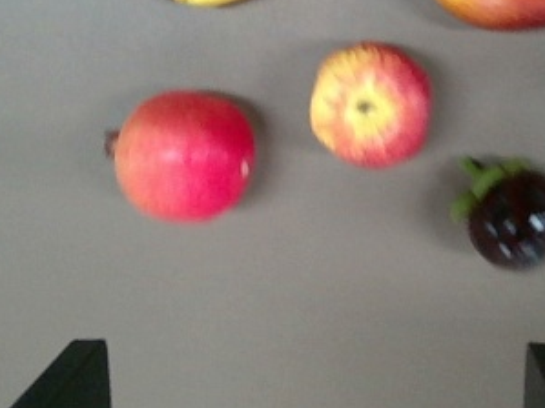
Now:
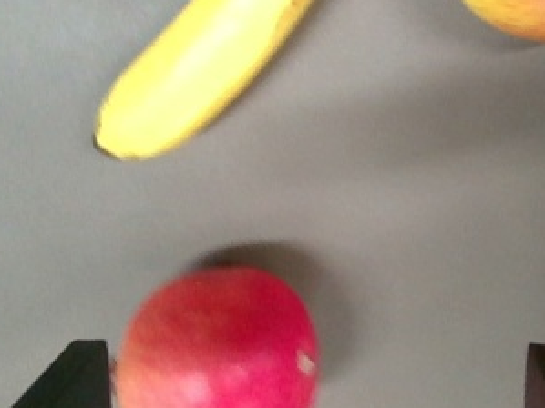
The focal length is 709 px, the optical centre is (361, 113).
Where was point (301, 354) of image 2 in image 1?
[244, 161]
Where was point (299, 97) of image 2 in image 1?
[299, 8]
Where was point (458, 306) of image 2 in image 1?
[349, 184]
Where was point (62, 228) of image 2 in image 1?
[105, 39]
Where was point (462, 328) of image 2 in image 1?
[345, 201]
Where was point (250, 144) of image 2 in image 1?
[256, 27]
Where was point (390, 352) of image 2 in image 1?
[293, 202]
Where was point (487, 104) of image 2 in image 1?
[414, 56]
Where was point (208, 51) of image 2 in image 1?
out of view
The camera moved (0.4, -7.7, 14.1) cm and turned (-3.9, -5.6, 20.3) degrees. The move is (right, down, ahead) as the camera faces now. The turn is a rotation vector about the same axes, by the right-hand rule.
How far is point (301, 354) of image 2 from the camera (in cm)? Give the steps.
Match in image 1: (244, 161)
Lens distortion: small
Corrected for the turn = (244, 161) rotated by (3.9, 5.6, -20.3) degrees = (328, 138)
Parallax in y = 138 - 354 = -216 px
Pixels from centre = 138 - 113 = 25 px
Depth = (focal length · move down - pixels from centre · move ahead) / parallax = (709 · (-7.7) - 25 · 14.1) / (-216) = (-5459.3 - 352.5) / (-216) = -5811.8 / (-216) = 26.9 cm
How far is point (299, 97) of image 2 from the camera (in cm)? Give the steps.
Match in image 1: (299, 8)
Lens distortion: small
Corrected for the turn = (299, 8) rotated by (3.9, 5.6, -20.3) degrees = (326, -24)
Parallax in y = -24 - 97 = -121 px
Pixels from centre = -24 - 113 = -137 px
Depth = (focal length · move down - pixels from centre · move ahead) / parallax = (709 · (-7.7) - (-137) · 14.1) / (-121) = (-5459.3 - (-1931.7)) / (-121) = -3527.6 / (-121) = 29.2 cm
